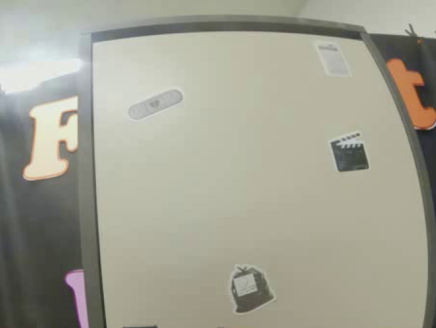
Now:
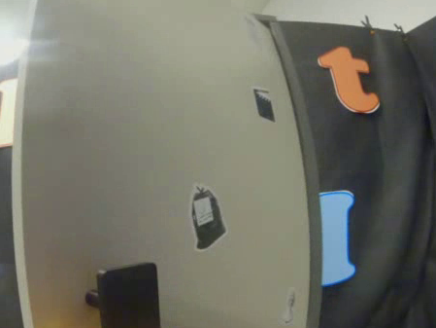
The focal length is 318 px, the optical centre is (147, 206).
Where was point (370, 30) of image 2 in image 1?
[416, 39]
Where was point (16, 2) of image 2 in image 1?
[39, 22]
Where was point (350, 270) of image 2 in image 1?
hidden
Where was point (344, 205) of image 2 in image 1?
hidden
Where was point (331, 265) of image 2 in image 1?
hidden
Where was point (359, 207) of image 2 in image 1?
hidden
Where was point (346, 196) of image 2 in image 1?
hidden
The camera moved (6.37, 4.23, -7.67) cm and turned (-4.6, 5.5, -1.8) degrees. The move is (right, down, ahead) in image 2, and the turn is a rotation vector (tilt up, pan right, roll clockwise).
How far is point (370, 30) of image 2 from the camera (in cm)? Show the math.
Match in image 1: (416, 39)
Lens distortion: too large to triangulate
Depth ≈ 71.1 cm
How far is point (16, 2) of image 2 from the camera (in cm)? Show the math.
Match in image 1: (39, 22)
Lens distortion: too large to triangulate
Depth ≈ 154.1 cm
